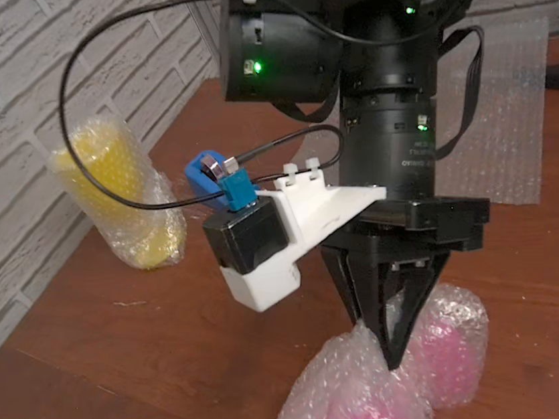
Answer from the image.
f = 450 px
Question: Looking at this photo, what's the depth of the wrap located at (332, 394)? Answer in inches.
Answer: 9.8 inches

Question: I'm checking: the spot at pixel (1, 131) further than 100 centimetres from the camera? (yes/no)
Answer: No

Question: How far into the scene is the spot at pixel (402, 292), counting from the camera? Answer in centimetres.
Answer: 28.5 centimetres

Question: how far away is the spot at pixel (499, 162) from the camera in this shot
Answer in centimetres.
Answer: 48.9 centimetres

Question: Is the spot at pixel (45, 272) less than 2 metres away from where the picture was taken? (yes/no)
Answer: Yes

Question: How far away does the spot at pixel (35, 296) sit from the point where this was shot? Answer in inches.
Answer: 26.6 inches

